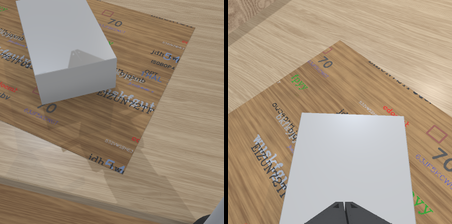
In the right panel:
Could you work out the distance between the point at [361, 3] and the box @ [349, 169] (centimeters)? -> They're about 43.6 cm apart.
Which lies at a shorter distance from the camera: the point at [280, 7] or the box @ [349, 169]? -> The box @ [349, 169], by the look of it.
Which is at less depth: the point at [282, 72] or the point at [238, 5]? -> The closer one is the point at [282, 72].
